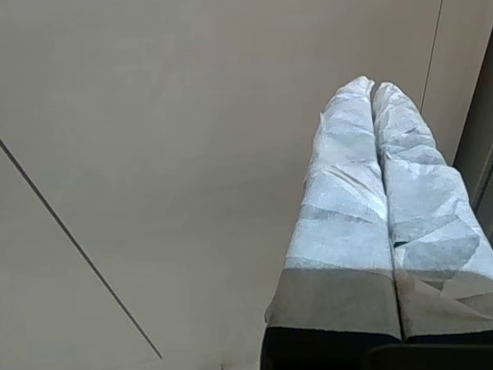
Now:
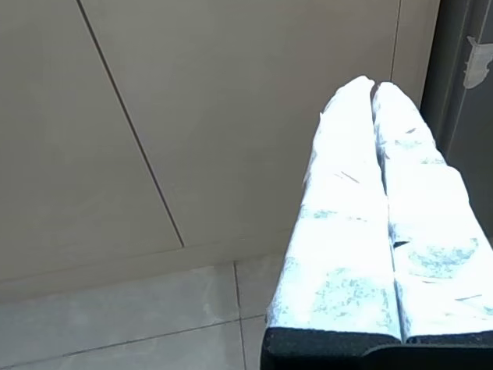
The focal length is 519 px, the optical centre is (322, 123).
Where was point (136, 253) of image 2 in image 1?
[105, 367]
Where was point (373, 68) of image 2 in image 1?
hidden
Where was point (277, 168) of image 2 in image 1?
[268, 280]
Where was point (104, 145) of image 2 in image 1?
[54, 279]
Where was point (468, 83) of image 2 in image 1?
out of view
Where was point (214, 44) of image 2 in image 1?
[185, 173]
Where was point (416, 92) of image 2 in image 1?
hidden
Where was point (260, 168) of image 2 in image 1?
[249, 282]
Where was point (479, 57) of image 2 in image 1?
out of view
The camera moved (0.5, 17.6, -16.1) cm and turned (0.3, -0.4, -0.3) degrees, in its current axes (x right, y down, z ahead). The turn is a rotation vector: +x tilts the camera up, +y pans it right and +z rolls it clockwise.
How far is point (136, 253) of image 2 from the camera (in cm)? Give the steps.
Same point in image 1: (105, 367)
Lens distortion: small
With the camera's turn undone = (105, 367) rotated by (-0.3, 0.4, 0.3) degrees = (107, 368)
Parallax in y = 368 - 253 = 115 px
Pixels from centre = 368 - 123 = 245 px
Depth = (focal length * move down - pixels from centre * move ahead) / parallax = (519 * 17.6 - 245 * (-16.1)) / 115 = (9134.4 - (-3944.5)) / 115 = 13078.9 / 115 = 113.7 cm
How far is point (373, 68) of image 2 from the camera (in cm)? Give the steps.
Same point in image 1: hidden, so can't triangulate
Depth ≈ 86.0 cm
